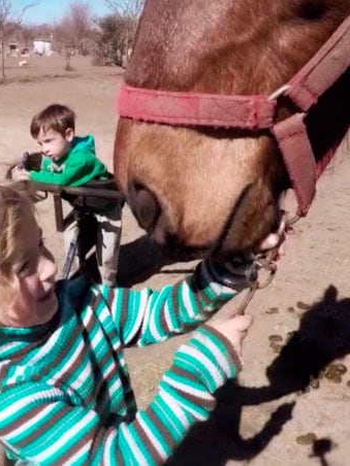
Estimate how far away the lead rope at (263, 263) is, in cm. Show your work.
Edge pixels: (285, 212), (242, 315)
Actual size: about 27.7 cm
Size in the image = sqrt((285 - 242)^2 + (315 - 212)^2) = 112 px
Focal length: about 540 px
Distance = focal length * actual size / size in the image = 540 * 27.7 / 112 = 133.6 cm
